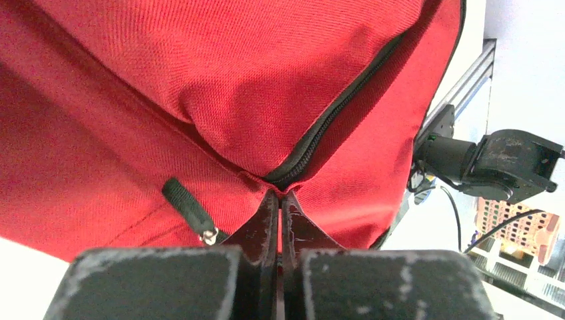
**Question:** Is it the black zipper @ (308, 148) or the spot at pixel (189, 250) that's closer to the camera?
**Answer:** the spot at pixel (189, 250)

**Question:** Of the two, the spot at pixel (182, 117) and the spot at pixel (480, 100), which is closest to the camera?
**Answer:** Going with the spot at pixel (182, 117).

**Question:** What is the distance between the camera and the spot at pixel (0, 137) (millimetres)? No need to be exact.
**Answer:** Approximately 98 mm.

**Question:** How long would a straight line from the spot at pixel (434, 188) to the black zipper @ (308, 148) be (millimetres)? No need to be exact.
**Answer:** roughly 471 mm

